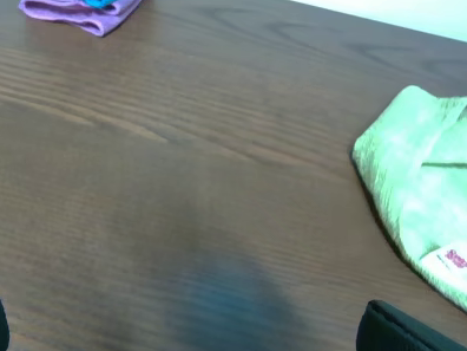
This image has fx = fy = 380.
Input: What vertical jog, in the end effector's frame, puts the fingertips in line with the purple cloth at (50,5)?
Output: Up: 0.064 meters.
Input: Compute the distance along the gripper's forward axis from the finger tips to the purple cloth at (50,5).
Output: Approximately 0.376 meters.
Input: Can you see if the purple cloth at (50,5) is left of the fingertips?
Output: Yes
